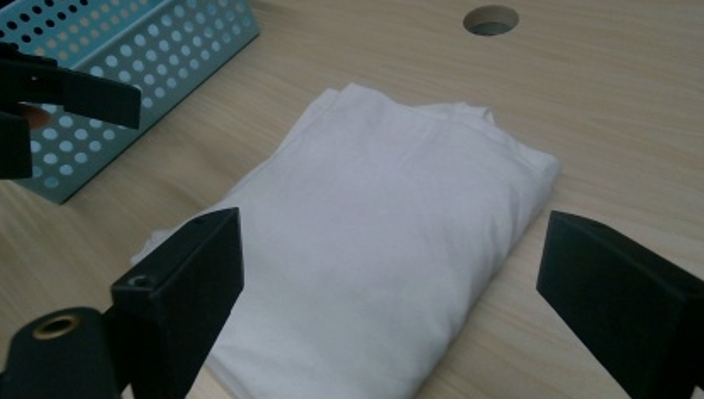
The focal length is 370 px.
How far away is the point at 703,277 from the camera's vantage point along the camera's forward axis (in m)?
0.19

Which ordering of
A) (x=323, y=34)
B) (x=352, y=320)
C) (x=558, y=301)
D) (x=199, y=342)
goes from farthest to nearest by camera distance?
(x=323, y=34) > (x=352, y=320) > (x=558, y=301) > (x=199, y=342)

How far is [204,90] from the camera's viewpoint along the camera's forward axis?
37.9 centimetres

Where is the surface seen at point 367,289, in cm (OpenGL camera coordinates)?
(0.9, -5.1, -20.9)

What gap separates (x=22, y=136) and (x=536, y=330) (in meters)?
0.24

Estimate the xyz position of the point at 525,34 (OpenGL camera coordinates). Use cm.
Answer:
(15.4, 14.6, -32.4)

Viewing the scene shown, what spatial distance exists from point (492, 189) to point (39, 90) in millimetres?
253

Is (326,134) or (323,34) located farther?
(323,34)

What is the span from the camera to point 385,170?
251mm

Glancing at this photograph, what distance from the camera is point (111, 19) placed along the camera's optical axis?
1.520ft

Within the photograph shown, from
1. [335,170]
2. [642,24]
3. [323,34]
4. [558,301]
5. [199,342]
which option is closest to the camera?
[199,342]

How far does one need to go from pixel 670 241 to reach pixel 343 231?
18.6 centimetres

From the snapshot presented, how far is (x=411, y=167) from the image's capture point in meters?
0.24

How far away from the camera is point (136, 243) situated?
0.939ft

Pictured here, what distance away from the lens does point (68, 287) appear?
0.908 feet

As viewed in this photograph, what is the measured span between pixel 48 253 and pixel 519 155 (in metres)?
0.36

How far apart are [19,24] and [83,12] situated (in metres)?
0.07

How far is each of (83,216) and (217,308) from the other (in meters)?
0.32

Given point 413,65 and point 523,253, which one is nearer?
point 523,253

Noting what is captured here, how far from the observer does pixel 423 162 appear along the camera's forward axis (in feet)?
0.79

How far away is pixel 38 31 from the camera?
41.7cm

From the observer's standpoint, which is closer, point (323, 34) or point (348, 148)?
point (348, 148)

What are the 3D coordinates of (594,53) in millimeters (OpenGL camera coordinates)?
(196, 118, -295)
